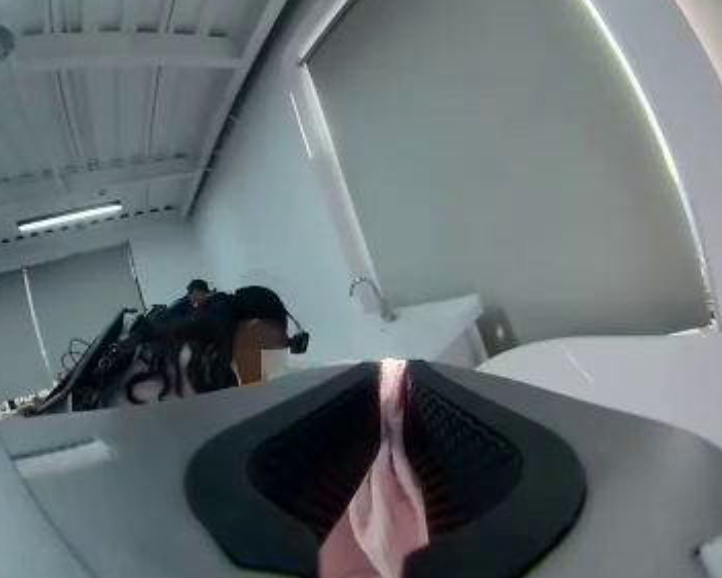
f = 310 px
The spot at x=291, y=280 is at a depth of 2332 mm.
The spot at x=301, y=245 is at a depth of 2062 mm.
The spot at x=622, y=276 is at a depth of 866 mm.
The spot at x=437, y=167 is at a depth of 1259 mm.
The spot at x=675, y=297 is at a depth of 750 mm.
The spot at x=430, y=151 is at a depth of 1251 mm.
